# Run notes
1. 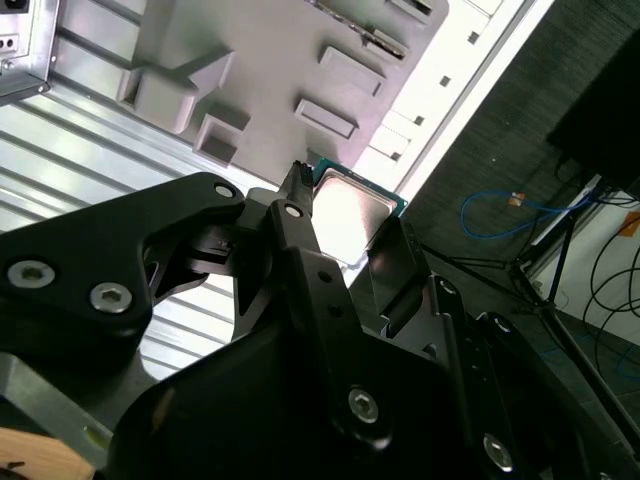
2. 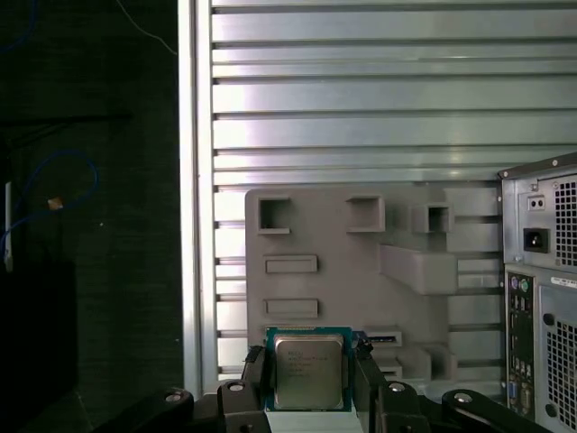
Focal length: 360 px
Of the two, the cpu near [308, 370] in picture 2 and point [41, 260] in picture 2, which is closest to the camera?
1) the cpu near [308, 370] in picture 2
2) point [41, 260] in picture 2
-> 1) the cpu near [308, 370] in picture 2
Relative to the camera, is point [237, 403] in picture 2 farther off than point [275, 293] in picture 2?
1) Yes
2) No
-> 2) No
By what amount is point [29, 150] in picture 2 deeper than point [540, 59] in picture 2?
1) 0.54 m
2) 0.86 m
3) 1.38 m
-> 2) 0.86 m
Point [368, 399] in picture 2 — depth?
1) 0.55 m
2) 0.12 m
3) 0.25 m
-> 2) 0.12 m
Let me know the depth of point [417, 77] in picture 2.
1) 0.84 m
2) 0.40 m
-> 2) 0.40 m
